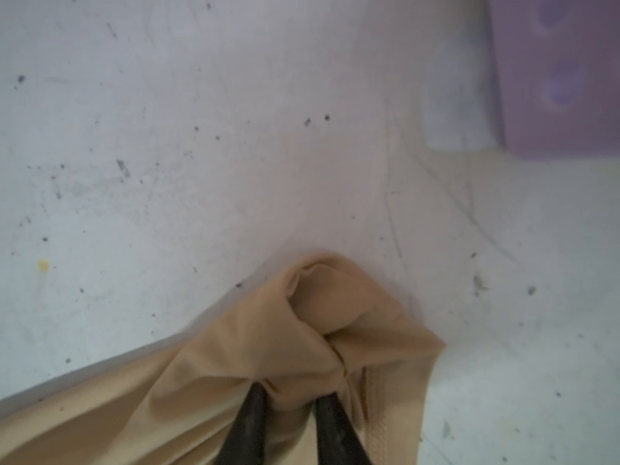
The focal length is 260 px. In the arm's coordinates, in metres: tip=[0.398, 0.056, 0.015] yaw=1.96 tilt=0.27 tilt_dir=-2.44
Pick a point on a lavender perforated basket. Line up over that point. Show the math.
Lavender perforated basket: at (585, 80)
Going straight down, the gripper lands at: (287, 394)
Offset right in the image ~ 0.060 m
Offset up in the image ~ 0.088 m
Image right, in the arm's axes = (cos(yaw), sin(yaw)) = (cos(1.96), sin(1.96)) = (-0.379, 0.925)
Image up, in the arm's axes = (-sin(yaw), cos(yaw)) = (-0.925, -0.379)
Move = offset right * image right + offset up * image up = 0.060 * (-0.379, 0.925) + 0.088 * (-0.925, -0.379) = (-0.104, 0.022) m
Goal = tip + move = (0.398, 0.056) + (-0.104, 0.022) = (0.294, 0.078) m
Distance to move = sqrt((-0.104)**2 + 0.022**2) = 0.106 m
Lined up before moving (within 0.02 m)? 0.106 >= 0.02, so no
